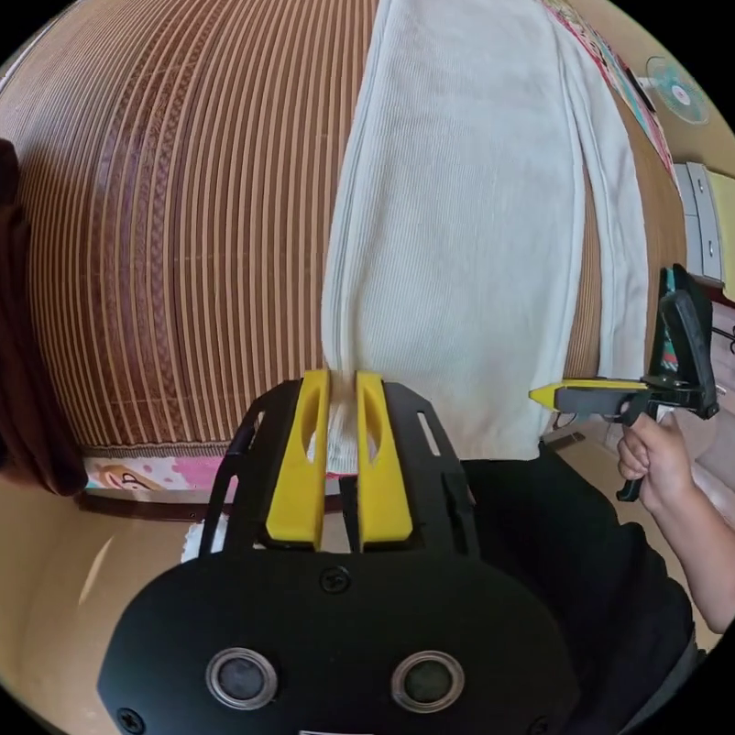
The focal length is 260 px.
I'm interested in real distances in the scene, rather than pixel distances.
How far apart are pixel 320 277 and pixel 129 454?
27.1 cm

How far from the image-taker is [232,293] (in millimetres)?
181

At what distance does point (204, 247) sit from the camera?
0.16m

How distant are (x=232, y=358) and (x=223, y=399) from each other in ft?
0.13

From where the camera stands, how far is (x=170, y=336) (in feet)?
0.58

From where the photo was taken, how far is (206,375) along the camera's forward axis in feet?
0.64

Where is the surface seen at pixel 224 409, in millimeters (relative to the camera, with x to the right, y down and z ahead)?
(-128, 37, 208)

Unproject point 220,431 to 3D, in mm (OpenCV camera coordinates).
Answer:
(-137, 59, 212)

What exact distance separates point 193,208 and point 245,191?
0.04 metres

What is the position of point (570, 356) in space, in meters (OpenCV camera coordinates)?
(0.240, -0.014, 0.251)

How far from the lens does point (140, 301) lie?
161 mm

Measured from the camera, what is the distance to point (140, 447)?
193mm

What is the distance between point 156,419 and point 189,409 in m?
0.04

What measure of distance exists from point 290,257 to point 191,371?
5.03 inches

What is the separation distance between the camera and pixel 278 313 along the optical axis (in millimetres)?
195

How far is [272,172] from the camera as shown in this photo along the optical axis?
15.9 cm

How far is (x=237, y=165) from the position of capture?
0.489ft

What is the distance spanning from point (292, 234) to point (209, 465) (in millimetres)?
237
